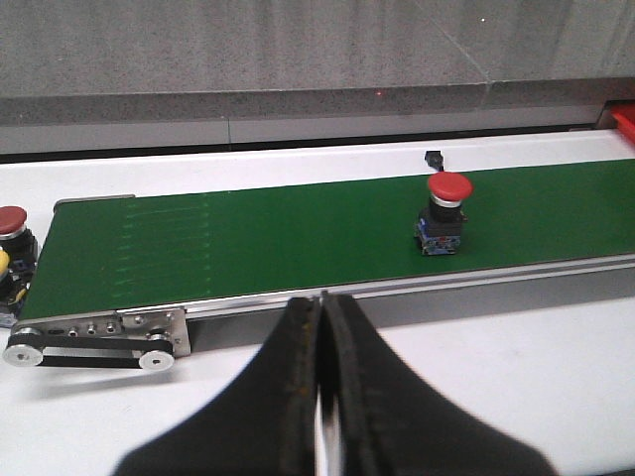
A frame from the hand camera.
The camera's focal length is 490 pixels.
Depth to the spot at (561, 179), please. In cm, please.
I'd estimate 54.5 cm.
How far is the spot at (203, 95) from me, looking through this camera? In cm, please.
Depth: 63.6 cm.
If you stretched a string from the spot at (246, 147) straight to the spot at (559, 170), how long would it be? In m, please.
That's roughly 0.409 m.
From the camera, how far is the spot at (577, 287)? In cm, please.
It's roughly 52.3 cm from the lens.
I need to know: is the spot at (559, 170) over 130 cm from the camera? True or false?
False
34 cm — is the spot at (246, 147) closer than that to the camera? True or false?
False
